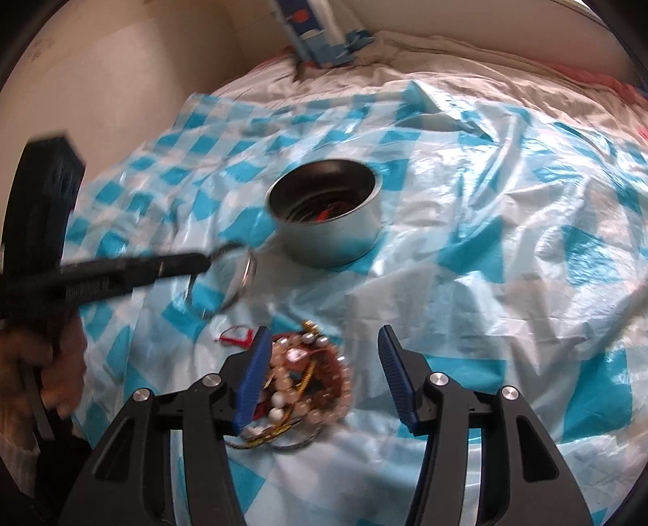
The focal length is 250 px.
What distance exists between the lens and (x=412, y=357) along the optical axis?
0.090m

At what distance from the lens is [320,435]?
0.122 meters

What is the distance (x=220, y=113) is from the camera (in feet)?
1.689

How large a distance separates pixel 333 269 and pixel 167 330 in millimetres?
161

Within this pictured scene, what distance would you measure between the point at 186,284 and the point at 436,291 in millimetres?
225

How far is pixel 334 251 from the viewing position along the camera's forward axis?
7.54 inches

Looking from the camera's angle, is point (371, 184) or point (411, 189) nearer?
point (371, 184)

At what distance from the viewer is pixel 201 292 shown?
221 mm

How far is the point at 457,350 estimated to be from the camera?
0.414 feet

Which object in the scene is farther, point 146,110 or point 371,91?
point 146,110

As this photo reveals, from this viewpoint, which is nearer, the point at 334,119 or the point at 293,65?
the point at 334,119

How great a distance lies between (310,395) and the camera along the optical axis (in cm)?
13.0

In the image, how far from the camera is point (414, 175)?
241 millimetres

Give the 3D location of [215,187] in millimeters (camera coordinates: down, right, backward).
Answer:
(-120, -156, -314)

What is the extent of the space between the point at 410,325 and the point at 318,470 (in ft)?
0.328

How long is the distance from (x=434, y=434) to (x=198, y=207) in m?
0.328

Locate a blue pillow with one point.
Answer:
[319,36]

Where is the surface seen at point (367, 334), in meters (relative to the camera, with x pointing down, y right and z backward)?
(0.039, 0.026, -0.149)

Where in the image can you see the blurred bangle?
(247,271)

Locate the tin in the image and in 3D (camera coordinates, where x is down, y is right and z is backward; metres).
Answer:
(335, 239), at (-0.024, 0.008, -0.183)
